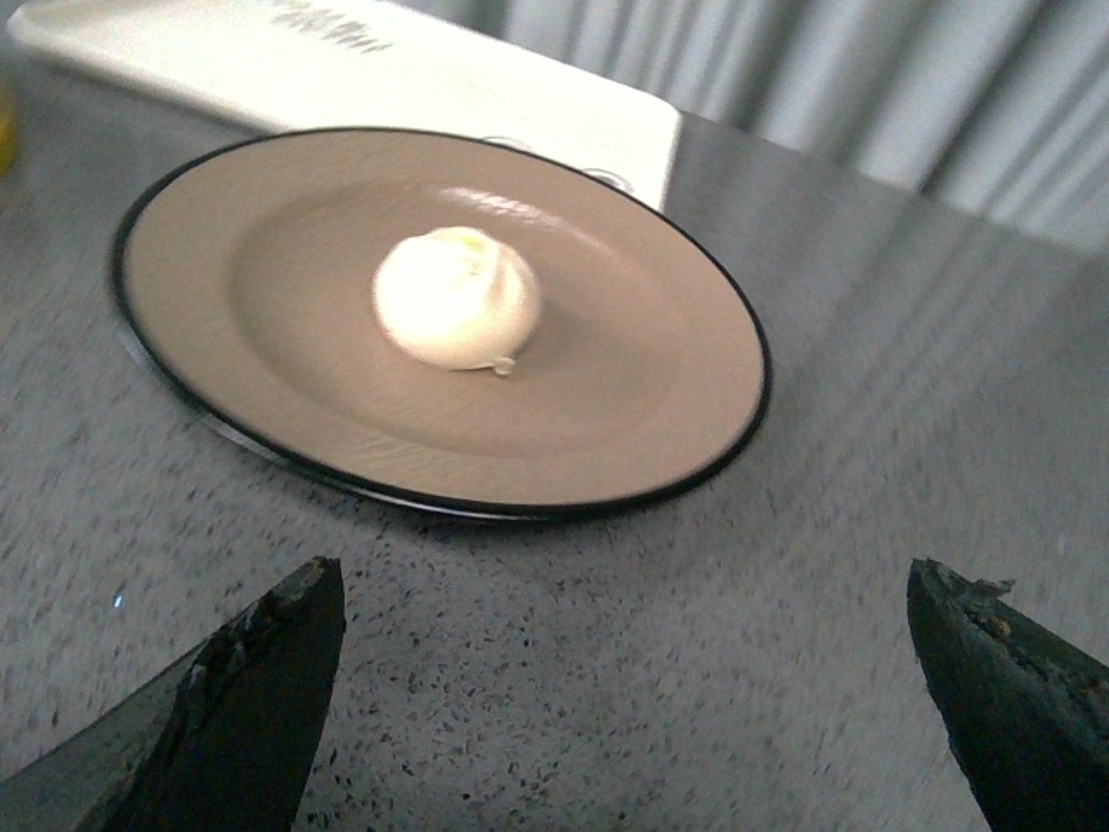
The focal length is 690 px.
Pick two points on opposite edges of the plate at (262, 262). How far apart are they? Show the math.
Actual size ≈ 20.4 cm
Opposite edges: (129, 235), (758, 399)
Size in the image = √((758 − 129)² + (399 − 235)²) = 650 px
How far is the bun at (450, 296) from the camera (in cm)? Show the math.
Actual size ≈ 5.6 cm
Opposite edges: (384, 260), (527, 338)
Size in the image = √((527 − 384)² + (338 − 260)²) = 163 px
Depth = focal length × actual size ÷ size in the image = 690 × 5.6 ÷ 163 = 23.7 cm
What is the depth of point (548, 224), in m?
0.315
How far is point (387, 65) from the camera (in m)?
0.511
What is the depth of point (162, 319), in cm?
18.5
